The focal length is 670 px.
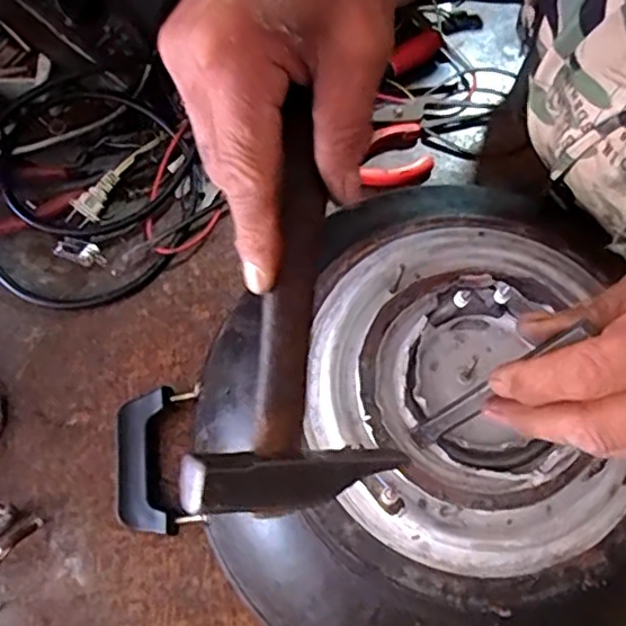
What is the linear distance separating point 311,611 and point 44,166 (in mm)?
430

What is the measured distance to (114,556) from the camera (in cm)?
48.1

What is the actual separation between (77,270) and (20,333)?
6.8cm

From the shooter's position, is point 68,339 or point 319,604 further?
point 68,339

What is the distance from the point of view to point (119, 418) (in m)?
0.503

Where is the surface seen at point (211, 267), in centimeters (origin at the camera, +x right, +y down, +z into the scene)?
(-8.6, -3.8, 55.9)

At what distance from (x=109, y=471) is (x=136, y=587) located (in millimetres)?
86

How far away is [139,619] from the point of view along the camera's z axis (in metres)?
0.466

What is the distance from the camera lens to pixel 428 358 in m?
0.381

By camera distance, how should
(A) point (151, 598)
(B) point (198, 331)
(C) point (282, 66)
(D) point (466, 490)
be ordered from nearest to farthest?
(C) point (282, 66) < (D) point (466, 490) < (A) point (151, 598) < (B) point (198, 331)

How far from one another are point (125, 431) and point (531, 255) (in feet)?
1.031

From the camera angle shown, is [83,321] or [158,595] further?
[83,321]

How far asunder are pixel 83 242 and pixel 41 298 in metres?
0.058

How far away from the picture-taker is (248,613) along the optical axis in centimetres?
46.6

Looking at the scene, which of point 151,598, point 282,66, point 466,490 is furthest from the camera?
point 151,598

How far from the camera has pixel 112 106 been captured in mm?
584

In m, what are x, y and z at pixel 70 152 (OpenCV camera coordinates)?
(-0.212, -0.140, 0.580)

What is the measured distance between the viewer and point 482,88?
611 millimetres

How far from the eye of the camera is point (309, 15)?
0.735ft

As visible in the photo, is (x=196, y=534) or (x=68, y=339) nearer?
(x=196, y=534)

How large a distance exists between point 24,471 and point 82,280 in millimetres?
158

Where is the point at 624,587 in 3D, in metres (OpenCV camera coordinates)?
(0.169, 0.149, 0.362)

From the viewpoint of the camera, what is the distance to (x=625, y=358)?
24.4cm
